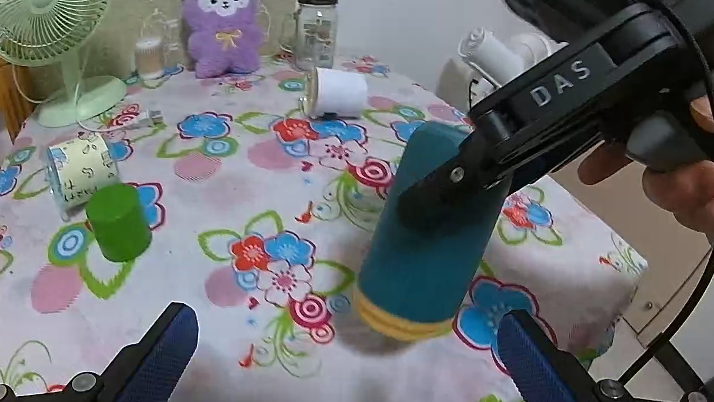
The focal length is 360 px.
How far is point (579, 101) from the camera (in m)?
0.087
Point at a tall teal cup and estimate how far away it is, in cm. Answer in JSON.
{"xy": [419, 239], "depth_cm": 16.4}
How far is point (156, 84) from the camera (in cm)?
55.8
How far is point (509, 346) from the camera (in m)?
0.100
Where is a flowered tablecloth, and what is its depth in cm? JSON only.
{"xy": [248, 357], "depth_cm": 21.4}
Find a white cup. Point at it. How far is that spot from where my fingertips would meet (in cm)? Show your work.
Where the fingertips would meet: at (344, 296), depth ≈ 13.1 cm
White cup: at (336, 92), depth ≈ 44.5 cm
Ahead = object depth - fingertip depth = 44.5 - 13.1 = 31.4 cm
Right of the fingertips ≈ -1.0 cm
Down from the fingertips ≈ -17.4 cm
Straight-line distance = √(ahead² + right² + down²) = √(31.4² + (-1.0)² + (-17.4)²) = 35.9 cm
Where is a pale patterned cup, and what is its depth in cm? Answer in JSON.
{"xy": [80, 169], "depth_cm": 27.2}
